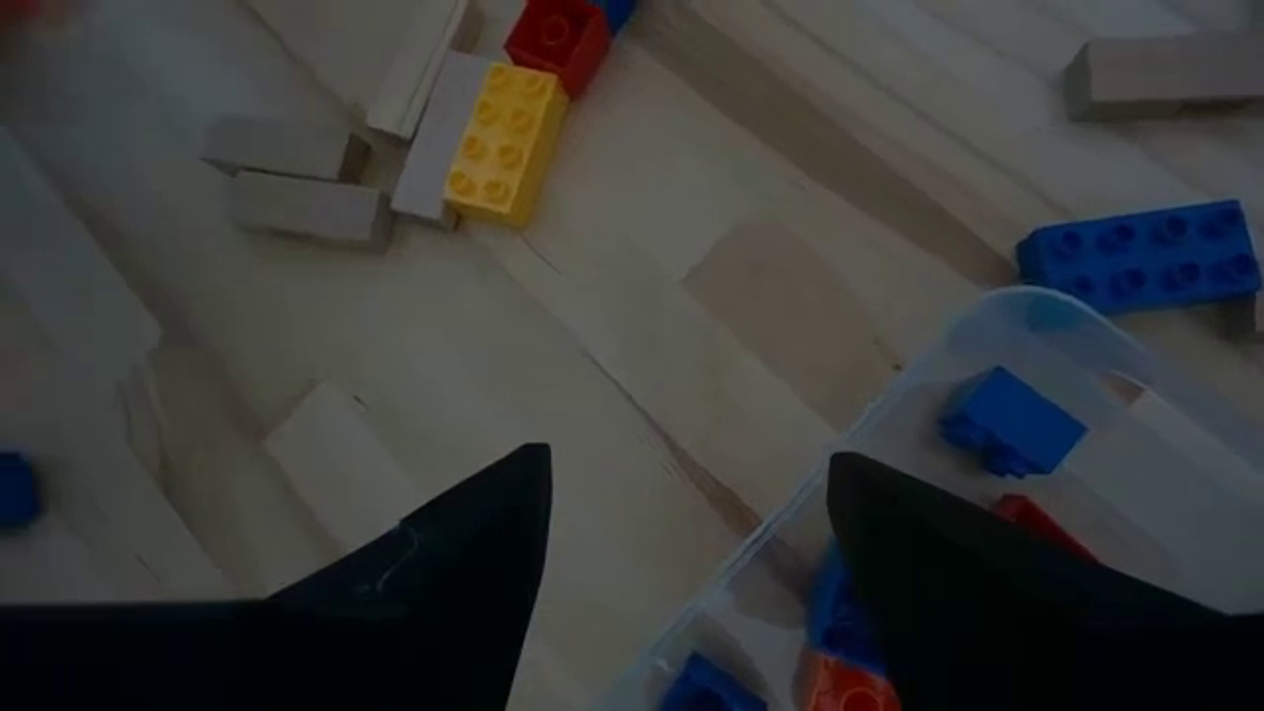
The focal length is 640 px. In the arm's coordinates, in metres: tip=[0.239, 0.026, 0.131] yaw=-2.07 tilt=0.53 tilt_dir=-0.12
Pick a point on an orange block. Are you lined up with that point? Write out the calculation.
Orange block: at (836, 682)
Spot straight below the gripper: (743, 455)
Error right in the image ≈ 0.031 m
Error up in the image ≈ -0.073 m
Image right, in the arm's axes = (cos(yaw), sin(yaw)) = (cos(-2.07), sin(-2.07)) = (-0.479, -0.878)
Image up, in the arm's axes = (-sin(yaw), cos(yaw)) = (0.878, -0.479)
Move = error right × image right + error up × image up = 0.031 × (-0.479, -0.878) + (-0.073) × (0.878, -0.479) = (-0.079, 0.008) m
Target = tip + move = (0.239, 0.026) + (-0.079, 0.008) = (0.160, 0.034) m
Length of the move = √((-0.079)² + 0.008²) = 0.079 m
Lined up (within 0.02 m)? 0.079 ≥ 0.02, so no
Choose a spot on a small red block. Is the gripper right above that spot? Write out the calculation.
Small red block: at (559, 38)
Spot straight below the gripper: (743, 455)
Error right in the image ≈ -0.071 m
Error up in the image ≈ 0.172 m
Image right, in the arm's axes = (cos(yaw), sin(yaw)) = (cos(-2.07), sin(-2.07)) = (-0.479, -0.878)
Image up, in the arm's axes = (-sin(yaw), cos(yaw)) = (0.878, -0.479)
Move = error right × image right + error up × image up = -0.071 × (-0.479, -0.878) + 0.172 × (0.878, -0.479) = (0.185, -0.020) m
Target = tip + move = (0.239, 0.026) + (0.185, -0.020) = (0.424, 0.006) m
Length of the move = √(0.185² + (-0.020)²) = 0.186 m
Lined up (within 0.02 m)? 0.186 ≥ 0.02, so no
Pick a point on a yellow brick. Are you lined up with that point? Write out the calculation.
Yellow brick: at (502, 158)
Spot straight below the gripper: (743, 455)
Error right in the image ≈ -0.094 m
Error up in the image ≈ 0.121 m
Image right, in the arm's axes = (cos(yaw), sin(yaw)) = (cos(-2.07), sin(-2.07)) = (-0.479, -0.878)
Image up, in the arm's axes = (-sin(yaw), cos(yaw)) = (0.878, -0.479)
Move = error right × image right + error up × image up = -0.094 × (-0.479, -0.878) + 0.121 × (0.878, -0.479) = (0.151, 0.025) m
Target = tip + move = (0.239, 0.026) + (0.151, 0.025) = (0.390, 0.051) m
Length of the move = √(0.151² + 0.025²) = 0.153 m
Lined up (within 0.02 m)? 0.153 ≥ 0.02, so no
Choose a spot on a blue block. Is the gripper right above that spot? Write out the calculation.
Blue block: at (1166, 257)
Spot straight below the gripper: (743, 455)
Error right in the image ≈ 0.144 m
Error up in the image ≈ 0.067 m
Image right, in the arm's axes = (cos(yaw), sin(yaw)) = (cos(-2.07), sin(-2.07)) = (-0.479, -0.878)
Image up, in the arm's axes = (-sin(yaw), cos(yaw)) = (0.878, -0.479)
Move = error right × image right + error up × image up = 0.144 × (-0.479, -0.878) + 0.067 × (0.878, -0.479) = (-0.010, -0.159) m
Target = tip + move = (0.239, 0.026) + (-0.010, -0.159) = (0.229, -0.133) m
Length of the move = √((-0.010)² + (-0.159)²) = 0.159 m
Lined up (within 0.02 m)? 0.159 ≥ 0.02, so no
